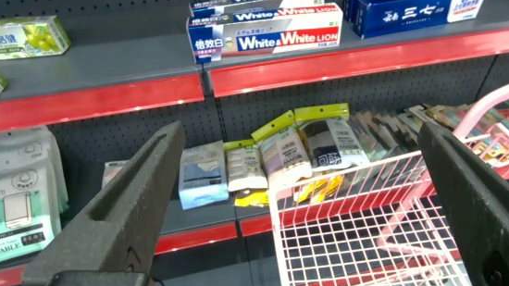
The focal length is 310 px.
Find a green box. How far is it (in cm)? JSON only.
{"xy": [19, 37], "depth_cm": 47.8}
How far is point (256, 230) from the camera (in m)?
0.757
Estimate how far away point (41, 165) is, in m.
0.743
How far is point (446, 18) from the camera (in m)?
0.531
